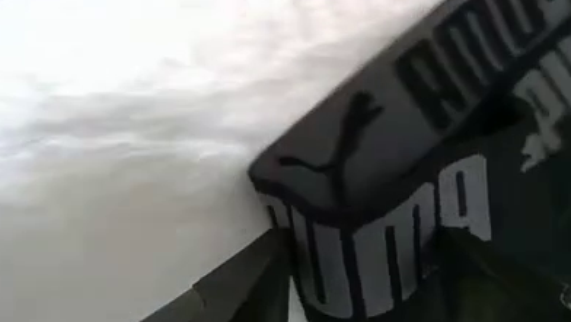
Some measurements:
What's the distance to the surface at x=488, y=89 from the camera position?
131 mm
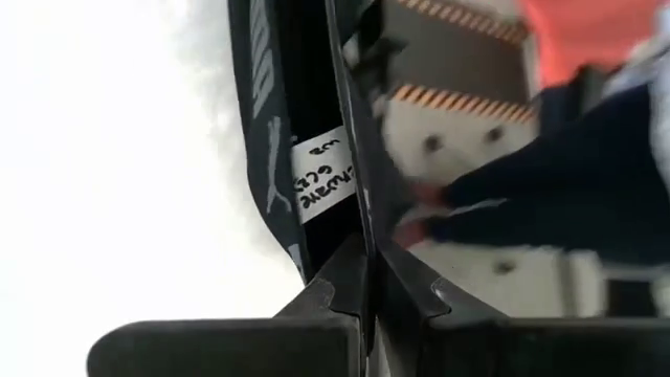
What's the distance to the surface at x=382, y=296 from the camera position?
87 mm
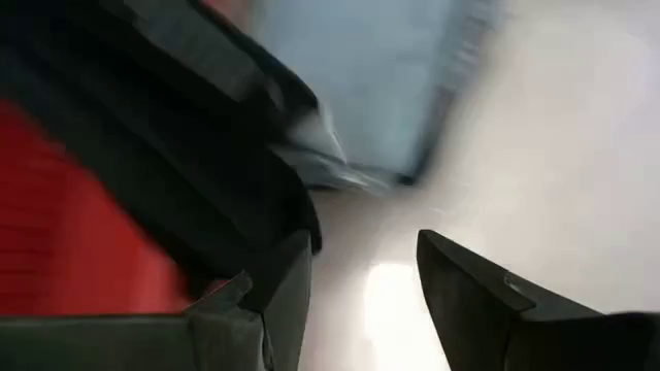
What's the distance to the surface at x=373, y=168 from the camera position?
378 mm
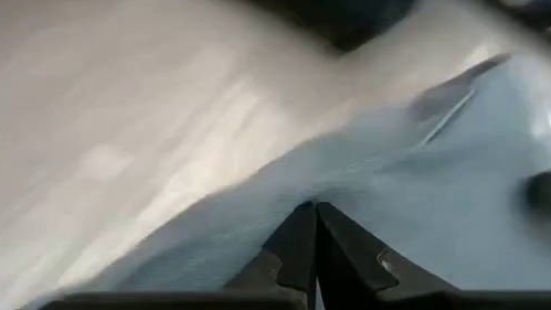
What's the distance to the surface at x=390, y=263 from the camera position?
67 mm
